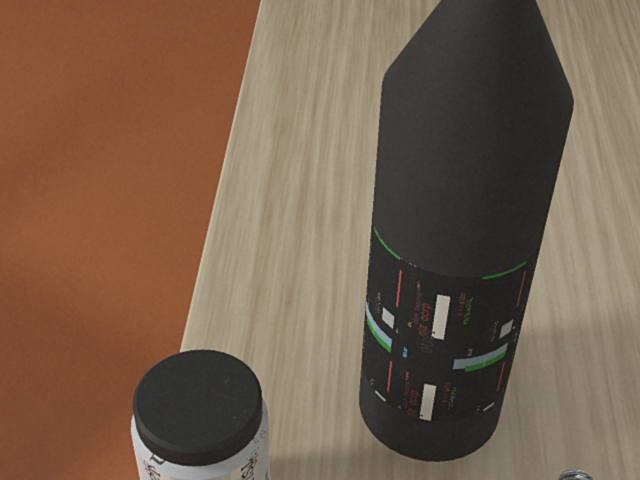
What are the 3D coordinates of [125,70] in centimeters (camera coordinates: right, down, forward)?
(-47.3, -41.2, 233.8)

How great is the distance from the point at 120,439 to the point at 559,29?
987 mm

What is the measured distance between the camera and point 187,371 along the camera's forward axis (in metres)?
0.47

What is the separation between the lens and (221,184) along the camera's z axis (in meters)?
0.75

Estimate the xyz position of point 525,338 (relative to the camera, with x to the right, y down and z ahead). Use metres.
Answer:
(0.137, 0.066, 0.641)

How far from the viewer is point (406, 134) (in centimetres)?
42.5

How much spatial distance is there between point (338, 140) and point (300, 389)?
26.1 cm

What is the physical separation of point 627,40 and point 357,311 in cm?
44.6

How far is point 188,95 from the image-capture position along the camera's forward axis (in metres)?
2.27

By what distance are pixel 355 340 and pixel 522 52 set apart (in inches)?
11.13

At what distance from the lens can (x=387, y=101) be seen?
43.3 centimetres

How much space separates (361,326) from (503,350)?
0.15m

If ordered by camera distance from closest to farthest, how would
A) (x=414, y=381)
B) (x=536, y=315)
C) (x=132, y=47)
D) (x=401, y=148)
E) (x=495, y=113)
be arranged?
(x=495, y=113)
(x=401, y=148)
(x=414, y=381)
(x=536, y=315)
(x=132, y=47)

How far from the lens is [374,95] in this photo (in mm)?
845

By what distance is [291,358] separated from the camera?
62.5cm

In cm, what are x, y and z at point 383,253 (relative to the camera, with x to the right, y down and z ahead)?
(3.2, 0.7, 48.5)

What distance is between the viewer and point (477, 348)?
0.50 metres

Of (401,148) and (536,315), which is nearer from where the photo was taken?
(401,148)

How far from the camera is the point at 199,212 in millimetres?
1964

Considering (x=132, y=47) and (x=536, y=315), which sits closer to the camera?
(x=536, y=315)

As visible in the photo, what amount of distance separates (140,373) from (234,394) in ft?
4.04

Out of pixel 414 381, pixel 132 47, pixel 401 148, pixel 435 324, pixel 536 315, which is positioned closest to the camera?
pixel 401 148
